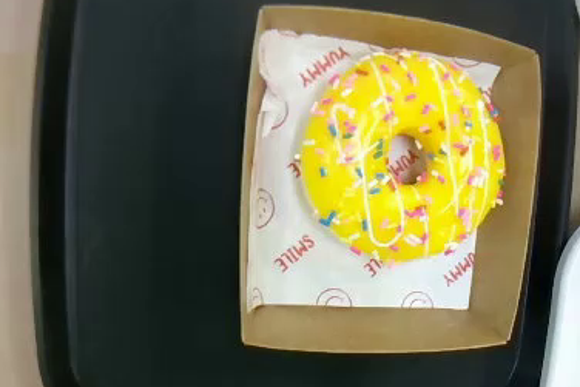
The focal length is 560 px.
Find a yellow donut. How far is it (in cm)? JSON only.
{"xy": [412, 94], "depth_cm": 22.5}
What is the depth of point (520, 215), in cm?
25.8
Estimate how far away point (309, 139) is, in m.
0.234
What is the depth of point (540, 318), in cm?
29.7
